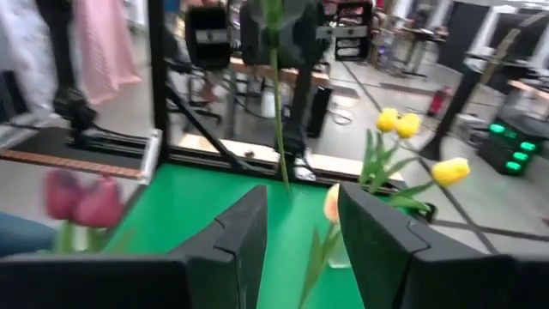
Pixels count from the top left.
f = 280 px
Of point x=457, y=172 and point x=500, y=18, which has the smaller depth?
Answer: point x=457, y=172
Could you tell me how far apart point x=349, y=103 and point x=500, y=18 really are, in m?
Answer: 1.95 metres
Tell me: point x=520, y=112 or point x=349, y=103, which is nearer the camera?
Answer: point x=520, y=112
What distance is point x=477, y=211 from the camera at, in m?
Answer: 2.22 metres
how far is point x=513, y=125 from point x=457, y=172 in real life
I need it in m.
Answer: 3.24 metres
